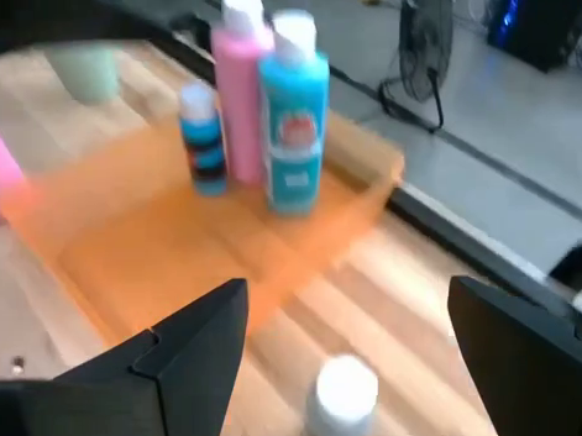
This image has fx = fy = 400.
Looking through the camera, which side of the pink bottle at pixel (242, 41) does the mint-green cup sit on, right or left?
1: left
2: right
1

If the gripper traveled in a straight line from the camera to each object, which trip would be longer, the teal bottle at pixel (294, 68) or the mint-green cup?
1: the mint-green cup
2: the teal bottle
1

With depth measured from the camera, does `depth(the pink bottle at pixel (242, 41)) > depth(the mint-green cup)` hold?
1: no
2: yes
1

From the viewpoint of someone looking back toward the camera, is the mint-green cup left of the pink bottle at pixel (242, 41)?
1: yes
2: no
2

